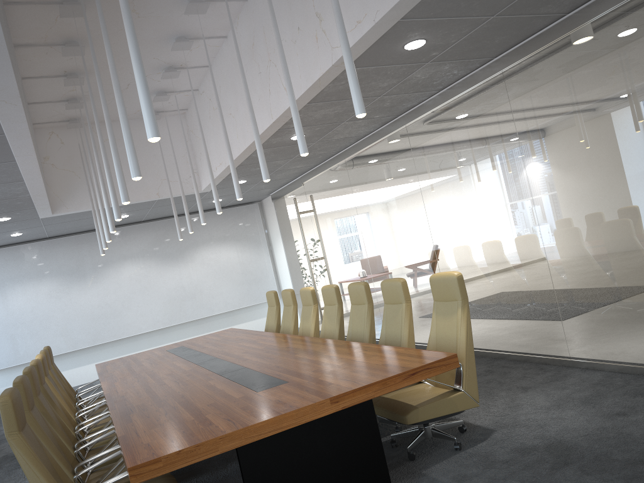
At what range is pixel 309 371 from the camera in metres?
4.55

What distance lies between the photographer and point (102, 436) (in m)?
4.76

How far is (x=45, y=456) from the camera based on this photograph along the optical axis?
3752 mm

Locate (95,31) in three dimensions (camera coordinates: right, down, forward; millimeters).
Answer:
(-2683, -2497, 6619)

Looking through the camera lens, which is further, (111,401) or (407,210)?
(407,210)

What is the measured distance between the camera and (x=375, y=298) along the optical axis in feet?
32.2

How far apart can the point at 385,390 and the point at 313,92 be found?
11.0ft

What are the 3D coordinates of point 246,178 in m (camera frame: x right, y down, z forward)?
(-1.41, -1.17, 10.43)

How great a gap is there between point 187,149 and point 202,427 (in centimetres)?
542

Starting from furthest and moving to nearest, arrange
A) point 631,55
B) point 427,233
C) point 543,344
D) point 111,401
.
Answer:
point 427,233 > point 543,344 > point 111,401 > point 631,55

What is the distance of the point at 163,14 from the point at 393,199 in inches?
163

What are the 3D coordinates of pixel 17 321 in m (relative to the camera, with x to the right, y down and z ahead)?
(-6.39, 1.69, 11.73)

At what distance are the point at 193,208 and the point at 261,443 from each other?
32.2 ft

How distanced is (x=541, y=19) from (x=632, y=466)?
389 cm

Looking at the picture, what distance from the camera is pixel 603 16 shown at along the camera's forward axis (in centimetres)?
499

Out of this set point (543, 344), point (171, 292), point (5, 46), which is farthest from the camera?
point (171, 292)

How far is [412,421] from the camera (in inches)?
173

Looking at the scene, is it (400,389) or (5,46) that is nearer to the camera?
(5,46)

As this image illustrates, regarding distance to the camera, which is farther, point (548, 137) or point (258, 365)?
point (548, 137)

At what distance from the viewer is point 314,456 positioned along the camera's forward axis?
12.2ft

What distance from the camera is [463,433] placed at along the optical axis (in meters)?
4.89

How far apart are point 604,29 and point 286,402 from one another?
427 centimetres

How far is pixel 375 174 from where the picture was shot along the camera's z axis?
9004mm
